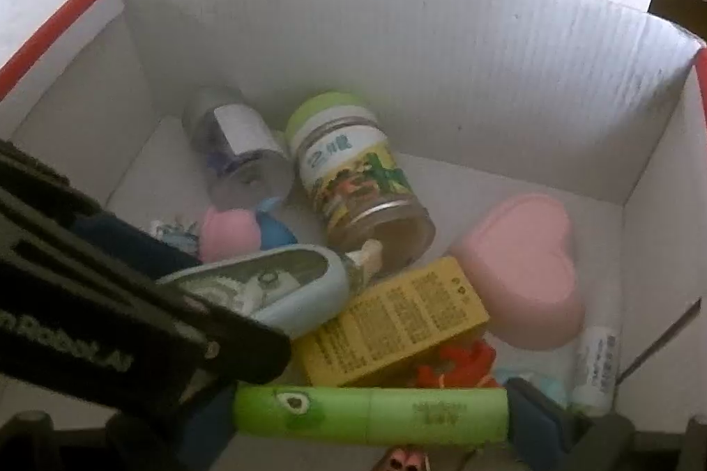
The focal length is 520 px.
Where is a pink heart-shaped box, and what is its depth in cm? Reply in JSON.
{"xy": [517, 265], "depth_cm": 20.7}
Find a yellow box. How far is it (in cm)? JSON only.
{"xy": [401, 318], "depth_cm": 18.8}
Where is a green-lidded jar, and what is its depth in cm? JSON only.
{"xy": [362, 196], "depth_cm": 20.2}
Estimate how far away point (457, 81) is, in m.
0.222
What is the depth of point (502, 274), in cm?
20.5
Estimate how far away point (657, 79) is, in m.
0.183
